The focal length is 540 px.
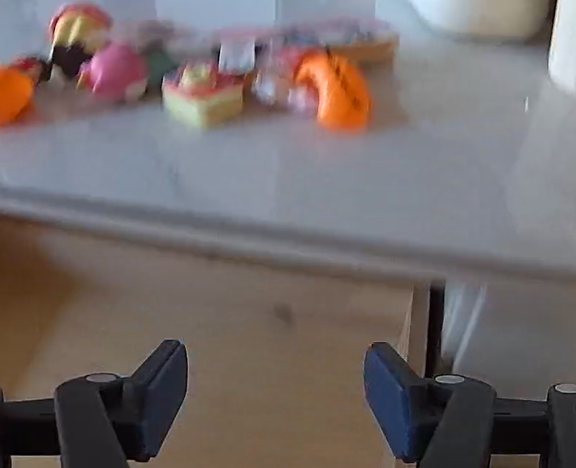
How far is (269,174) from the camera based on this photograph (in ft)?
1.01

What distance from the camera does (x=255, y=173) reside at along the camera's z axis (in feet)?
1.01

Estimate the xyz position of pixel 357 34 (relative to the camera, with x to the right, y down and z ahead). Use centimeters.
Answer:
(5.4, -15.0, 39.5)

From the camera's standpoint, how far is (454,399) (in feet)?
0.29

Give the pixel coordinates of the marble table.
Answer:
[415,183]

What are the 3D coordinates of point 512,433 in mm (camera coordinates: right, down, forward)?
(39, 34, 85)

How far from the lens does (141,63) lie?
360mm

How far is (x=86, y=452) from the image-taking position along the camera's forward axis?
6.9 cm

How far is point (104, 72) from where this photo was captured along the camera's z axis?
351 mm

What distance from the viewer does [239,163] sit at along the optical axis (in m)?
0.32

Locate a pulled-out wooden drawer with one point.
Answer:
[194,316]

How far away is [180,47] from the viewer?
1.249 ft
